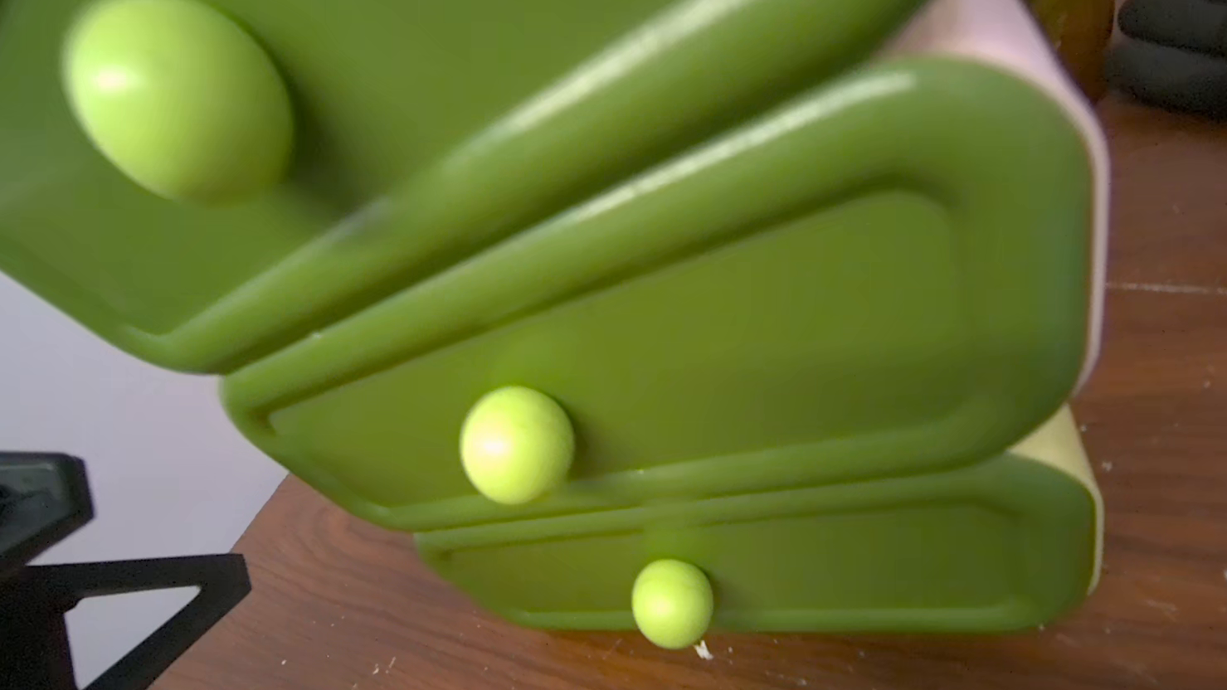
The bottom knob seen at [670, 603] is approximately 2.3 centimetres in width.
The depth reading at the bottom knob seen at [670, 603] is 15.5 centimetres.
